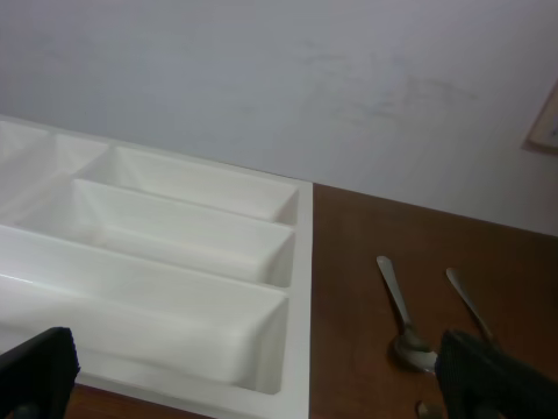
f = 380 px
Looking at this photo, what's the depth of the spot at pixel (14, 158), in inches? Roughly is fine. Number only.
16
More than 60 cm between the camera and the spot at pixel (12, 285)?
nope
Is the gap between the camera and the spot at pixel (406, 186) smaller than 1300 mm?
yep
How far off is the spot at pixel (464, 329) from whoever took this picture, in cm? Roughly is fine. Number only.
39
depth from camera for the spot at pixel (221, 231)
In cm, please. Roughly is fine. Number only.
39
